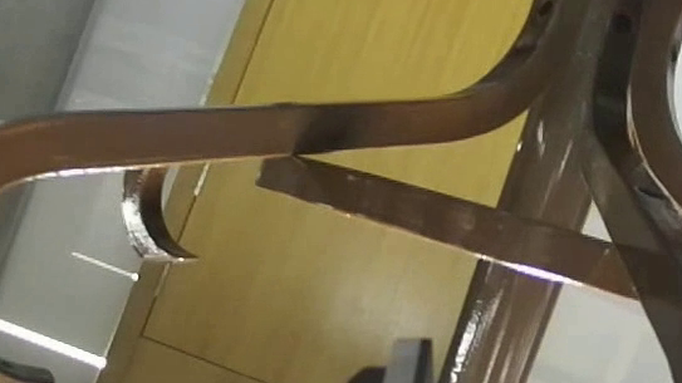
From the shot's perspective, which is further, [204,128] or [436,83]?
[436,83]

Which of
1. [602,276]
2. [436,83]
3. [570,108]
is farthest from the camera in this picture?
[436,83]

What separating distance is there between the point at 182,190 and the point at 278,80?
0.39 meters

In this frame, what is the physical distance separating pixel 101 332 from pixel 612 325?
4.816ft

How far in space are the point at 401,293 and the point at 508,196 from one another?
2006 mm

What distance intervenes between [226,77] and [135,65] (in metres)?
0.27

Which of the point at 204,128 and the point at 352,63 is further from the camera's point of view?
the point at 352,63

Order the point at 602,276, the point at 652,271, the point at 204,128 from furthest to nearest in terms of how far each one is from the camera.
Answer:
the point at 204,128
the point at 602,276
the point at 652,271

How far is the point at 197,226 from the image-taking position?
2450 mm

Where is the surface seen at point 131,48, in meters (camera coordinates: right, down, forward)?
(-0.553, -0.383, 2.521)

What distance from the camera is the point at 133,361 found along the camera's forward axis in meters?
2.48

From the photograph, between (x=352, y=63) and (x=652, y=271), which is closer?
(x=652, y=271)

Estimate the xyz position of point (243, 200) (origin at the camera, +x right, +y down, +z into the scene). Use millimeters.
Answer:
(-257, 28, 2435)

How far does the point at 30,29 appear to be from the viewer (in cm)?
225.8

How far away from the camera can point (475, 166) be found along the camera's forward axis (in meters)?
2.36

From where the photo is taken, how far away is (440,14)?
2363 mm

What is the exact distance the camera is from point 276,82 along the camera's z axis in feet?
7.92

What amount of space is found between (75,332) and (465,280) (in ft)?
3.64

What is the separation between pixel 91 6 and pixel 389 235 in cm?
100.6

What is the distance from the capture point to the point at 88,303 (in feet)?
8.41

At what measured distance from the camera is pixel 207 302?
2452 mm

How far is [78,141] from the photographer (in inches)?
13.71

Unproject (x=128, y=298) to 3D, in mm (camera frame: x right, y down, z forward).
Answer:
(-568, 298, 2478)
